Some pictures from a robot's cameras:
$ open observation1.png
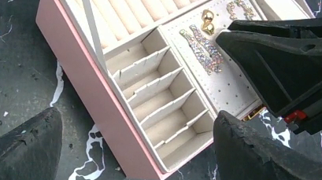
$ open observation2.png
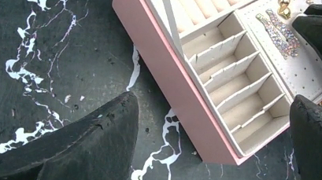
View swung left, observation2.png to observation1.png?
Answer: no
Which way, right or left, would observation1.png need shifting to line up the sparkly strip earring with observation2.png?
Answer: right
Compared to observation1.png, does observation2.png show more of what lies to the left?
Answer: yes
